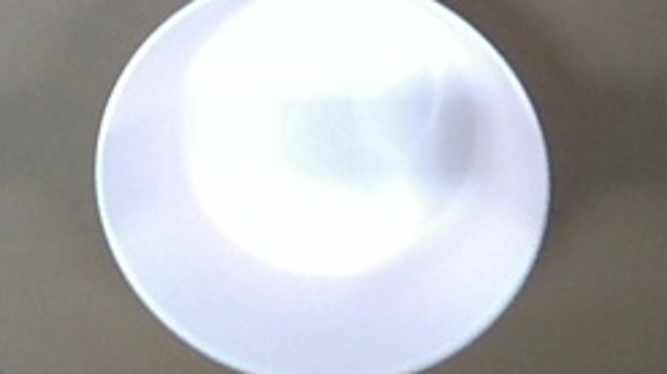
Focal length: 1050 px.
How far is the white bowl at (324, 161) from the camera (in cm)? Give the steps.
True size ≈ 12.3 cm
Edges: (96, 177), (546, 177)
Size in pixels = 546 - 96 = 450 px
Depth = focal length · true size / size in pixels = 1050 · 12.3 / 450 = 28.7 cm
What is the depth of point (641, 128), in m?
0.315
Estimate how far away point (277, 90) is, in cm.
31.2
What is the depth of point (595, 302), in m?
0.331
